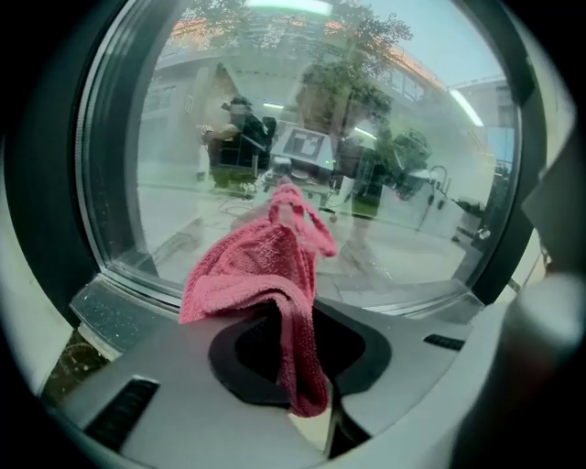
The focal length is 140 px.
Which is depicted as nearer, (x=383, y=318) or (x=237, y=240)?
(x=383, y=318)

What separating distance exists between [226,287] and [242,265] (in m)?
0.019

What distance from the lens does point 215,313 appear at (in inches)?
2.74

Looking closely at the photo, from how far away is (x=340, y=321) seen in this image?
0.209ft

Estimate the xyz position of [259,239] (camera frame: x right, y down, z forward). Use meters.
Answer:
(-0.025, 0.005, 0.098)

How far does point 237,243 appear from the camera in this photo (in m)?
0.097

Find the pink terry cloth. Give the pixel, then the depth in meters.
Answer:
(261, 271), 0.096 meters

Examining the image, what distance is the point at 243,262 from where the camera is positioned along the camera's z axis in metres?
0.095

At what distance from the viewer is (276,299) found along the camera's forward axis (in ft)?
0.274

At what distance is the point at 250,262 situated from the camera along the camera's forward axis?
0.096 metres

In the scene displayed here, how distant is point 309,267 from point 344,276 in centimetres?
55.6

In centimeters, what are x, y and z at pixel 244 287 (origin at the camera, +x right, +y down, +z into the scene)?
(-3.1, 3.4, 8.1)

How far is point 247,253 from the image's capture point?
0.096m

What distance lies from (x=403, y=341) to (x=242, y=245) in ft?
0.351

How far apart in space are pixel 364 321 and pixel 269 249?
7.4 centimetres

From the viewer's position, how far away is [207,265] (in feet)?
0.300
